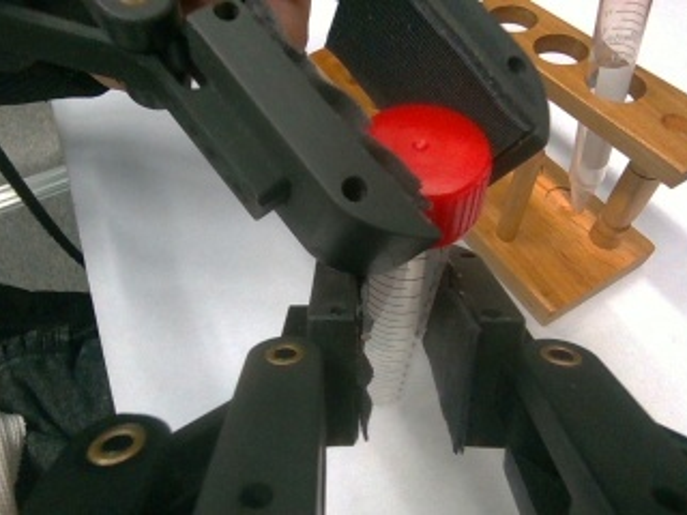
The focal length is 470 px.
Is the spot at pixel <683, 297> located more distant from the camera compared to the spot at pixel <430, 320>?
yes
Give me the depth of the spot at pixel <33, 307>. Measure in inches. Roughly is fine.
approximately 13 inches
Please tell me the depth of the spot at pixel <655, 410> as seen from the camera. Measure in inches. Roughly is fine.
approximately 8 inches
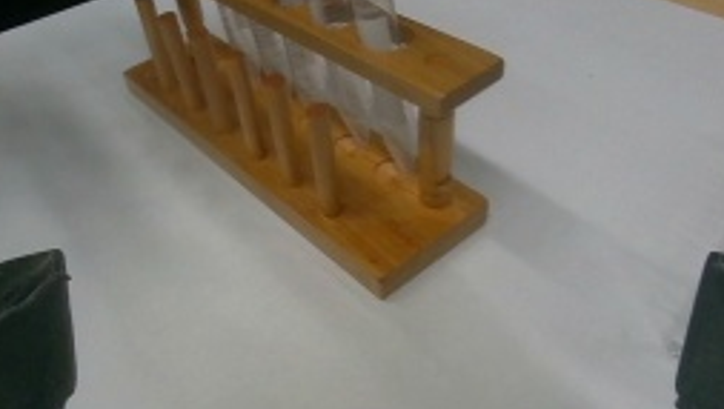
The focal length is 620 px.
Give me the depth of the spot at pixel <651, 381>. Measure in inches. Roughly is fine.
approximately 9 inches
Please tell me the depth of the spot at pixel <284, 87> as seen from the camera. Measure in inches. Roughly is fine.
approximately 10 inches
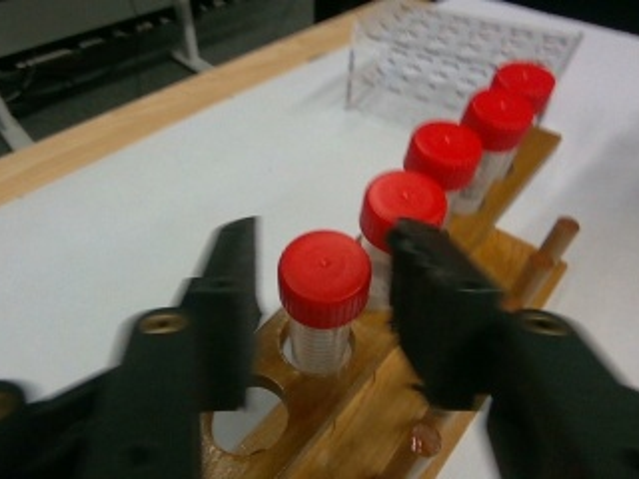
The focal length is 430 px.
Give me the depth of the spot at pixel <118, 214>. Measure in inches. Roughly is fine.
approximately 11 inches
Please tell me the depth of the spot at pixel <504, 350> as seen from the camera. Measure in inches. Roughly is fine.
approximately 3 inches
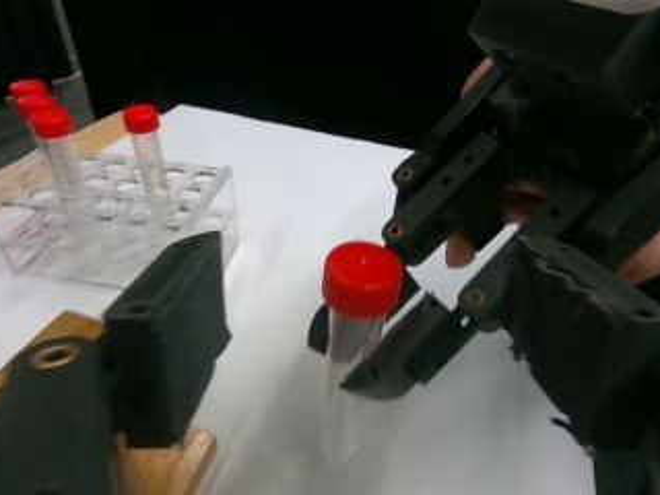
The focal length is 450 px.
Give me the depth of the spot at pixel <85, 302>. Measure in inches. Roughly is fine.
approximately 13 inches
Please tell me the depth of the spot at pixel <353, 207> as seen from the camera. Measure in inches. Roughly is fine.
approximately 17 inches
